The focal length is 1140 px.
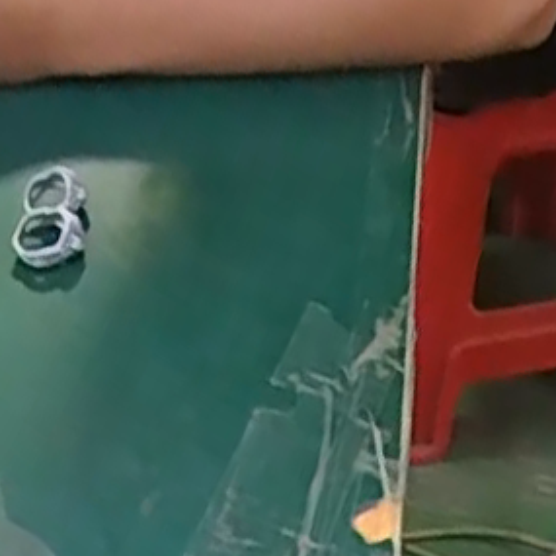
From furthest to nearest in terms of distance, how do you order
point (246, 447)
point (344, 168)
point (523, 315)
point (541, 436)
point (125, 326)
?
point (541, 436), point (523, 315), point (344, 168), point (125, 326), point (246, 447)

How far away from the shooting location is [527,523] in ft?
4.487

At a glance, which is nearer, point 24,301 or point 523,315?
point 24,301

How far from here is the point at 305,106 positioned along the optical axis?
1.918ft

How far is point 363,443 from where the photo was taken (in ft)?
1.359

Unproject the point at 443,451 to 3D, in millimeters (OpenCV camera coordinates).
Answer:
(196, 205, 1357)

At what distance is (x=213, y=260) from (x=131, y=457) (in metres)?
0.111

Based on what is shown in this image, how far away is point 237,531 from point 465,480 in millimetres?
1021

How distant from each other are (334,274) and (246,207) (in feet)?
0.191

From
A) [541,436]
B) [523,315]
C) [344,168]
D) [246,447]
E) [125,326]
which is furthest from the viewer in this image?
[541,436]

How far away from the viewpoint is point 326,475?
15.95 inches

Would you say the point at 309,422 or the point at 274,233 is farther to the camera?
the point at 274,233

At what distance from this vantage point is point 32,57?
1.896 feet

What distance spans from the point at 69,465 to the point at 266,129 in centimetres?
21.9

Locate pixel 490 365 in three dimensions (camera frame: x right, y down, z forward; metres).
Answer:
(0.244, 0.101, 1.318)

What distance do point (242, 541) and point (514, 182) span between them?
3.856ft

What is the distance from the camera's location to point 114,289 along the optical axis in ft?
1.573

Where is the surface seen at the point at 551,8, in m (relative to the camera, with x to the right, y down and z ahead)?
(0.141, -0.139, 0.592)

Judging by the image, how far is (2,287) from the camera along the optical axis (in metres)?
0.479

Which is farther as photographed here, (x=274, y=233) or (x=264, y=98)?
(x=264, y=98)

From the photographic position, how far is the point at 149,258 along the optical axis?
492 millimetres

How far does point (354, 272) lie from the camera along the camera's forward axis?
1.583 feet

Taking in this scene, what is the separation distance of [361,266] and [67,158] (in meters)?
0.152
